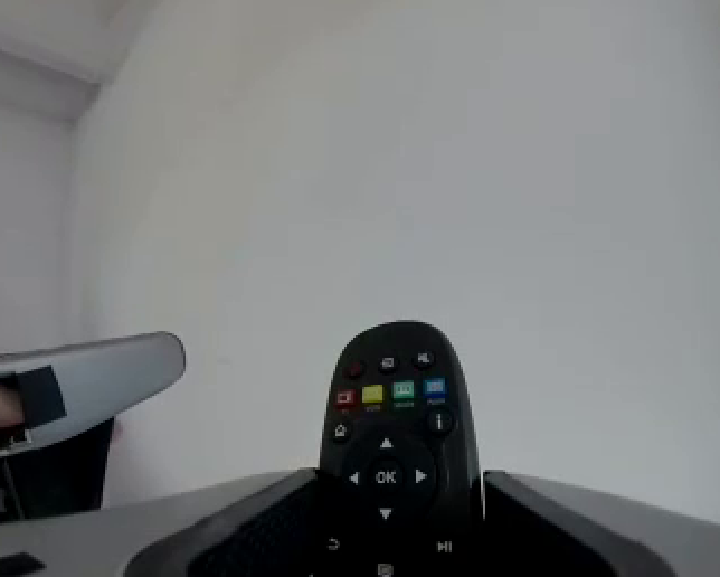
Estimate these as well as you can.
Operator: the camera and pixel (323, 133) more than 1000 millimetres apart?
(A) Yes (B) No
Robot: B
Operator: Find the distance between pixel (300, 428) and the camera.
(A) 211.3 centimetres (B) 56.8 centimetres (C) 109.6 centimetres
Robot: B
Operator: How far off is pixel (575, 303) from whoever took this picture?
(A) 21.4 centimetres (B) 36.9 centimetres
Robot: B
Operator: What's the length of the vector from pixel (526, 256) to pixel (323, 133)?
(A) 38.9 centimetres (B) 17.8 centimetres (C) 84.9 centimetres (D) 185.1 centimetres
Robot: A
